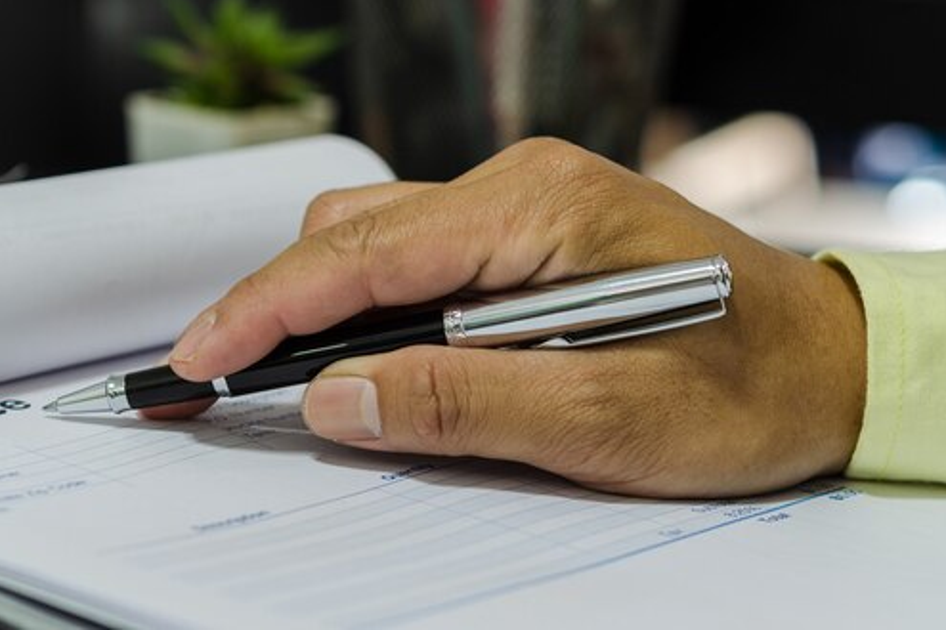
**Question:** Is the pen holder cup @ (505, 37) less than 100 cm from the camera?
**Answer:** Yes

